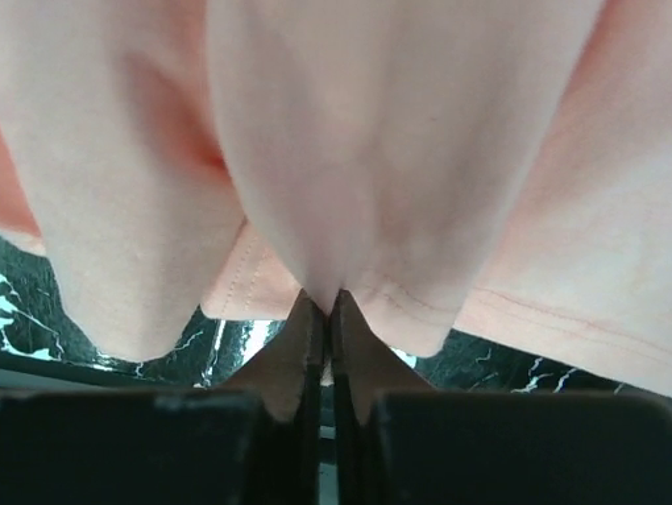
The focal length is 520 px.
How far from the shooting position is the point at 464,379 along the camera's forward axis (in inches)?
8.71

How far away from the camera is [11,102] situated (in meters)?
0.108

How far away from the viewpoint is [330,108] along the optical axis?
4.59 inches

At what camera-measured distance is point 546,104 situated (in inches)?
4.46

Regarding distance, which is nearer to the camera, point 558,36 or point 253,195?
point 558,36

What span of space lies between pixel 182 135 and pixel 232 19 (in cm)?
2.6

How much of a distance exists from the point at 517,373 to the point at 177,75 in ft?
0.596

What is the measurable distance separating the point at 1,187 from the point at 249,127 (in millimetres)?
71

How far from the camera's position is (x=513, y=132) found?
0.387ft

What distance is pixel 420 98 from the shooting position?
0.381 ft

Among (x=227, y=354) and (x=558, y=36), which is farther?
(x=227, y=354)

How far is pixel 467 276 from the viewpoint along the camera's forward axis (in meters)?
0.150

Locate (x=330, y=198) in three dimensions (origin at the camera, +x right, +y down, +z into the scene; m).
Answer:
(-0.002, -0.014, 0.132)

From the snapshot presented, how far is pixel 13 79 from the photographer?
0.340ft

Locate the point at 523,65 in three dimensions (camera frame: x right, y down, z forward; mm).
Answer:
(39, -39, 106)

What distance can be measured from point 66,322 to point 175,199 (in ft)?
0.385

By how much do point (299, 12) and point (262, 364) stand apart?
0.068 metres

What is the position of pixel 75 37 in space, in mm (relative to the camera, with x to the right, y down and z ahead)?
(-48, -40, 93)

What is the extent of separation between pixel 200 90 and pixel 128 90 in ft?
0.047

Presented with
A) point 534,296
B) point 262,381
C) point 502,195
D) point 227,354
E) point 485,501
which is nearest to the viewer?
point 485,501

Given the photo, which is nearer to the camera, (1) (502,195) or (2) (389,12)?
(2) (389,12)

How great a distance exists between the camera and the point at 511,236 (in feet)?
0.509

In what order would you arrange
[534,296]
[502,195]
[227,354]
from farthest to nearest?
[227,354]
[534,296]
[502,195]
